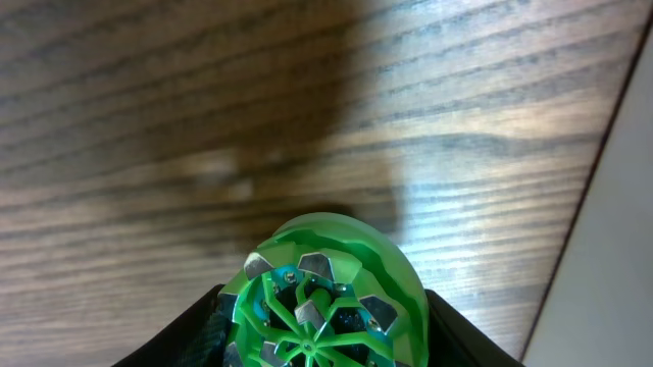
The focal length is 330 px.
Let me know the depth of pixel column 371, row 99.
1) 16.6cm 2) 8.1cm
2)
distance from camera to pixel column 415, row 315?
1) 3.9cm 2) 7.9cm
2)
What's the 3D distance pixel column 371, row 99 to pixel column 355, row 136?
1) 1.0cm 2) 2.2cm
1)
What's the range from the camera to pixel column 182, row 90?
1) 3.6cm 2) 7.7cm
2)
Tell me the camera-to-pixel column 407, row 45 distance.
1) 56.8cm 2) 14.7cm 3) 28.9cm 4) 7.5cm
4)
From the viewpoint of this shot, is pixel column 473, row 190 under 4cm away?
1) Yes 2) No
2)
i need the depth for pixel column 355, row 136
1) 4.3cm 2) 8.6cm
2)
